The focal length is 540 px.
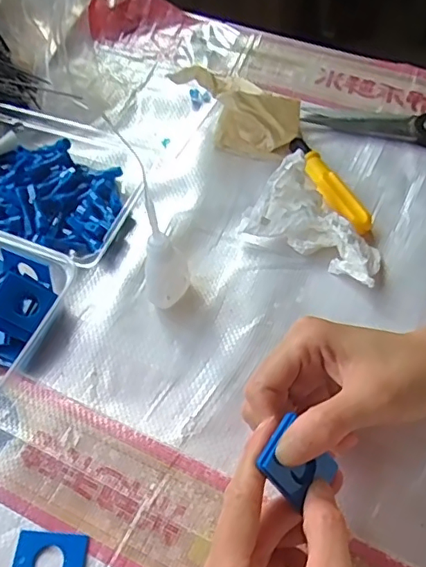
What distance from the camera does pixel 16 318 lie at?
0.368m

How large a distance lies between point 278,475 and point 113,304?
190mm

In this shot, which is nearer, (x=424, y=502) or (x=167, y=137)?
(x=424, y=502)

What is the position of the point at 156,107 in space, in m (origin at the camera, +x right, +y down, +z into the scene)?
(-0.051, -0.159, 0.511)

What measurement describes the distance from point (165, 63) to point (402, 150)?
0.243 meters

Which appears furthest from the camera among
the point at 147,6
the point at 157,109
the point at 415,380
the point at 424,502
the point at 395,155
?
the point at 147,6

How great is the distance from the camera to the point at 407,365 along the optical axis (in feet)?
0.905

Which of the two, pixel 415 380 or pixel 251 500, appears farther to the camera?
pixel 415 380

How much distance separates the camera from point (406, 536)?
0.956 ft

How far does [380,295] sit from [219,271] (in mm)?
117

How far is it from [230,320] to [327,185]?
133 mm

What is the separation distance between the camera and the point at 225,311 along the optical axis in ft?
1.267

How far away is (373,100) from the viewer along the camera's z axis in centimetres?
48.8

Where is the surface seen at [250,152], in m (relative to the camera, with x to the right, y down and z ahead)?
(0.032, -0.109, 0.464)

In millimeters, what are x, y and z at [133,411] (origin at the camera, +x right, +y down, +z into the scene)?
(-52, 84, 349)

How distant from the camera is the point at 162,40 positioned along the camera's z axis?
0.564m

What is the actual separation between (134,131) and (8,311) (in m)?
0.211

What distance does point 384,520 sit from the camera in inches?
11.66

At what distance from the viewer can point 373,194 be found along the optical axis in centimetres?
43.3

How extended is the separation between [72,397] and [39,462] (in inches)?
1.81

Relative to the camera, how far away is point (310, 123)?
47.6 centimetres

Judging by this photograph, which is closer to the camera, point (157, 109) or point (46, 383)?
point (46, 383)

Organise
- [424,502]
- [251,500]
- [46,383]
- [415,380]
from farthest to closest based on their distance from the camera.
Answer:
[46,383], [424,502], [415,380], [251,500]
